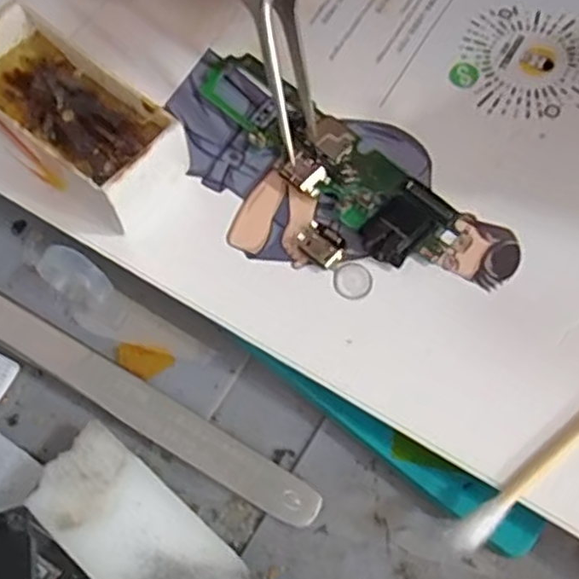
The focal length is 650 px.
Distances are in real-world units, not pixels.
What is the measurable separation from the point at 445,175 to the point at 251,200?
0.135 ft

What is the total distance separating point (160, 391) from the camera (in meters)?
0.14

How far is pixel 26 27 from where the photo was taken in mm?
136

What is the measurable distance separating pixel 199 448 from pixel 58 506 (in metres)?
0.03

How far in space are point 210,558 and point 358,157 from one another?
0.281 feet

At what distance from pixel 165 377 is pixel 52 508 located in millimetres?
35

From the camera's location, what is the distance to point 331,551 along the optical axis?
123 millimetres

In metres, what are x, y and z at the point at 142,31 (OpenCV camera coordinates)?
(-0.035, -0.060, 0.155)

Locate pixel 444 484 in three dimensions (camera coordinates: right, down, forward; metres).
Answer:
(0.029, 0.037, 0.122)

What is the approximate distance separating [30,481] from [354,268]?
7.8 centimetres

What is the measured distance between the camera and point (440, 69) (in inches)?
5.85

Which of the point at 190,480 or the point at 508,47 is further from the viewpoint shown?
the point at 508,47

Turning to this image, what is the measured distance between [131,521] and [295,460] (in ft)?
0.11

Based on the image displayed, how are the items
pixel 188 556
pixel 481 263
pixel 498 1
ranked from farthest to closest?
1. pixel 498 1
2. pixel 481 263
3. pixel 188 556

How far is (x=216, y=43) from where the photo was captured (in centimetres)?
15.3

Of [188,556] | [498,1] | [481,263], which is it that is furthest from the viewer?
[498,1]

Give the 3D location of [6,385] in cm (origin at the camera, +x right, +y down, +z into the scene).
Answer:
(-6.1, 2.1, 13.6)

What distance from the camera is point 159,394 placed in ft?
0.44

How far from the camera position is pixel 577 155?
0.14m

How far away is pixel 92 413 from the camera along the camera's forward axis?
135mm

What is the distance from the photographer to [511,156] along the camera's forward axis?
5.53 inches

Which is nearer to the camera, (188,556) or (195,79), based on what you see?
(188,556)

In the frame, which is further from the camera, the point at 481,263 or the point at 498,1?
the point at 498,1
